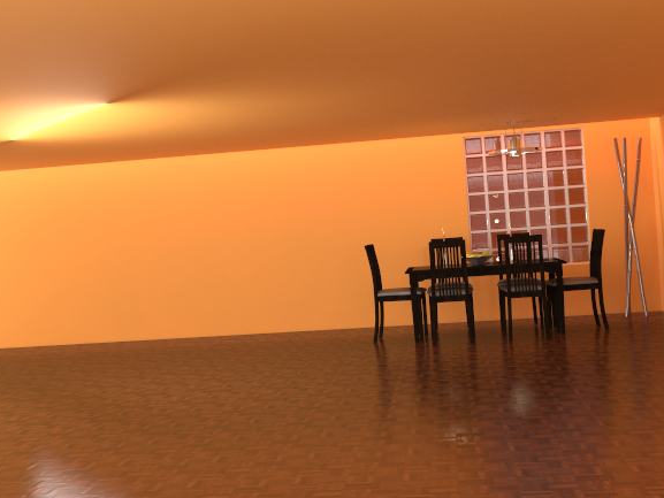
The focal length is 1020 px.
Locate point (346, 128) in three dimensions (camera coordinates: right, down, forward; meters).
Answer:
(0.11, -0.92, 7.80)

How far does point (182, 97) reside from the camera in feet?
17.7

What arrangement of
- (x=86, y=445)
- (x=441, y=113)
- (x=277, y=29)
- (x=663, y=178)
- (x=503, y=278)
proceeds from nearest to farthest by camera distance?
(x=277, y=29), (x=86, y=445), (x=441, y=113), (x=663, y=178), (x=503, y=278)

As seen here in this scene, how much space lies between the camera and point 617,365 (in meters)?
6.31

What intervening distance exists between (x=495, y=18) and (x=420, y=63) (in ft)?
3.26

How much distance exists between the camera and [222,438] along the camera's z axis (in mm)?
4846

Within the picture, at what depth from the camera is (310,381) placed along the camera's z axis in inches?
255

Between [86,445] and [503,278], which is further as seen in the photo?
[503,278]

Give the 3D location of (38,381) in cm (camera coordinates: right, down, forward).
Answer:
(-213, 96, 737)

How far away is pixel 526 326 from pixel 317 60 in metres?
4.86

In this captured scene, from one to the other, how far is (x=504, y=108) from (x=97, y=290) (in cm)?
463

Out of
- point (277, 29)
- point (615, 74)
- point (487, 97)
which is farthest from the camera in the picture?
point (487, 97)

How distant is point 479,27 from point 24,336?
23.6ft

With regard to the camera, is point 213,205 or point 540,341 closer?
point 540,341

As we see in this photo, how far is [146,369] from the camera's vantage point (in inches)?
300

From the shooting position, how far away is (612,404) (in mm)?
5065

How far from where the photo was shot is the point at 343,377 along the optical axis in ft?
21.4

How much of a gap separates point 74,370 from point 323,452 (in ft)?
13.0

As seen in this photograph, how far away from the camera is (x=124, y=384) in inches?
271

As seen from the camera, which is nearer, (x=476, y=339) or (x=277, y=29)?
(x=277, y=29)

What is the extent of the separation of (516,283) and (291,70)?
3.65m

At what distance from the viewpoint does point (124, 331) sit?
32.4 ft

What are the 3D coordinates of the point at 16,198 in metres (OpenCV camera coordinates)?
(-3.11, -0.50, 9.97)
